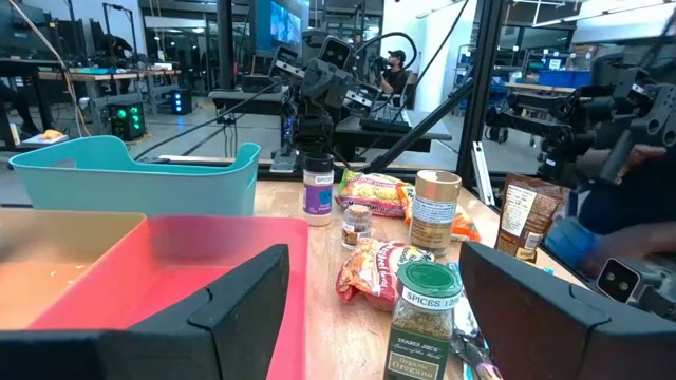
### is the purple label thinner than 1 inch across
Nope.

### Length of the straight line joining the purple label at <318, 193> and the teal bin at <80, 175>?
11.7 inches.

